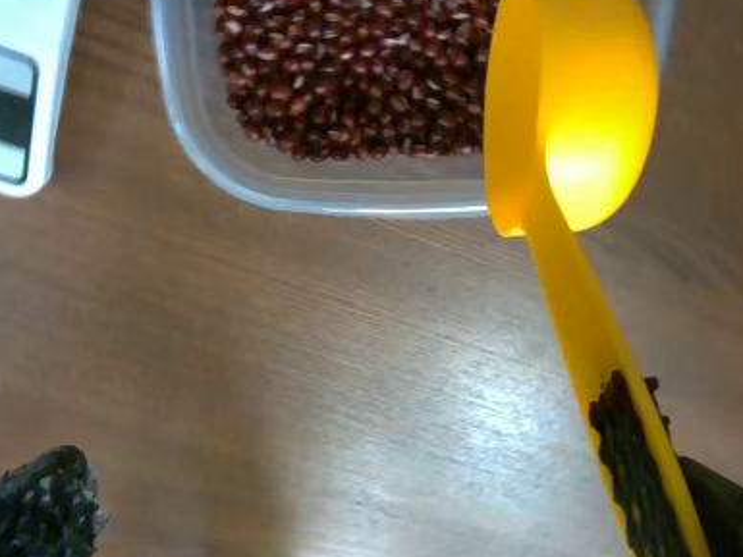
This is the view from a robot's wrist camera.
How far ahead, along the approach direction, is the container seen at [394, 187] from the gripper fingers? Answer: 5.3 inches.
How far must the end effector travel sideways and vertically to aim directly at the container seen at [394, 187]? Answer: Right 0.2 inches, up 0.1 inches.
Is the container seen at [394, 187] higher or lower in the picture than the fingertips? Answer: Higher.
